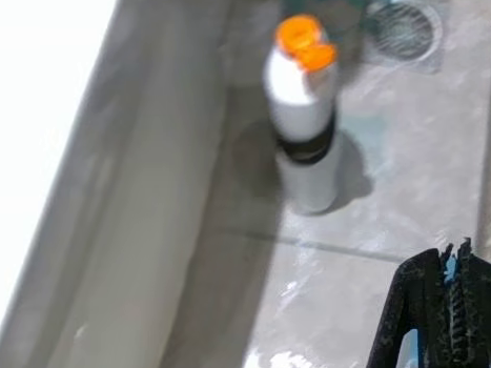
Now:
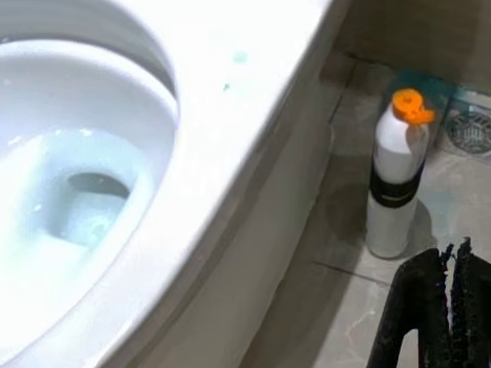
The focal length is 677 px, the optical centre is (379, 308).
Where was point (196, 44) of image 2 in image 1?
out of view
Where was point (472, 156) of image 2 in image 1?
[403, 63]
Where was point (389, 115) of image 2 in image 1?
[278, 54]
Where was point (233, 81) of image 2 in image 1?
[6, 83]
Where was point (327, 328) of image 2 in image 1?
[255, 311]
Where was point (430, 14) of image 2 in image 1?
out of view
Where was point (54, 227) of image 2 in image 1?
out of view
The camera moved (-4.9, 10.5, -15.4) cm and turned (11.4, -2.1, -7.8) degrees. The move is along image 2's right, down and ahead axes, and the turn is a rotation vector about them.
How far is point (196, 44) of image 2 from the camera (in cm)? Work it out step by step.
In image 1: out of view, so can't triangulate
Estimated depth ≈ 51.6 cm
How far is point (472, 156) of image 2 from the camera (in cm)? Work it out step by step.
In image 1: (403, 63)
Lens distortion: small
Without the rotation = (403, 63) rotated by (-11.4, 2.1, 7.8) degrees = (449, 213)
Parallax in y = 213 - 156 = 57 px
Pixels from centre = 213 - 308 = -95 px
Depth = (focal length * move down - pixels from centre * move ahead) / parallax = (677 * 10.5 - (-95) * (-15.4)) / 57 = (7108.5 - 1463) / 57 = 5645.5 / 57 = 99.0 cm
